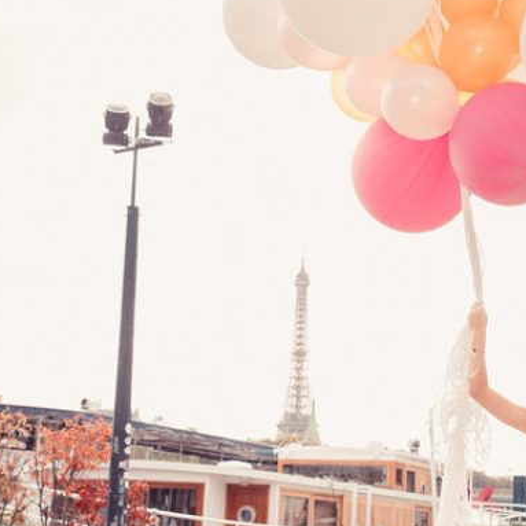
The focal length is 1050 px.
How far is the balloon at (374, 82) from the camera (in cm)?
468.8
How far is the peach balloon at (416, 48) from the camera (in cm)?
460.9
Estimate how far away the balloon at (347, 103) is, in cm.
514.1
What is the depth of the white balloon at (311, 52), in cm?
480.9
